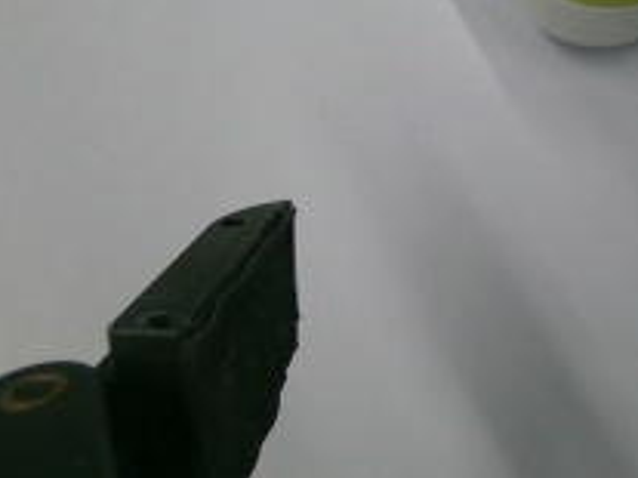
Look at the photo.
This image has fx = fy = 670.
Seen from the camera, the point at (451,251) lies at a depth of 15.6 cm.
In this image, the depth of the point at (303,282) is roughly 16.5 cm.
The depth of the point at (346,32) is 17.5 cm.
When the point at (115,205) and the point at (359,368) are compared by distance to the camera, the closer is the point at (359,368).
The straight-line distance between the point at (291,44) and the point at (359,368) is 8.5 cm.
